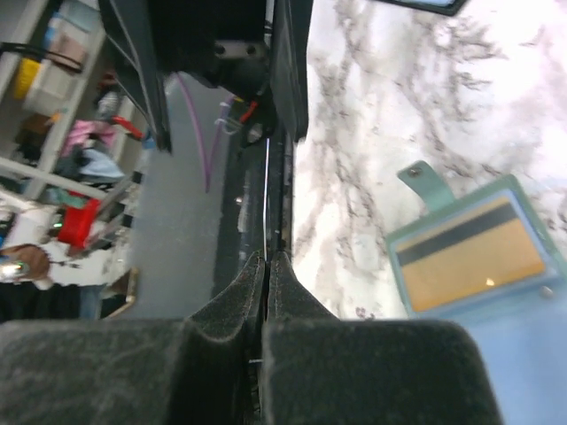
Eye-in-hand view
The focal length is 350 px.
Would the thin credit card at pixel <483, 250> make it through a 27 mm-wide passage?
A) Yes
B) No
B
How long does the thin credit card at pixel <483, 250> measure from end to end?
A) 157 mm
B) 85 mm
B
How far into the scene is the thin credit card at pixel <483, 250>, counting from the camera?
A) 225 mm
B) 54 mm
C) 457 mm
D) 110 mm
A
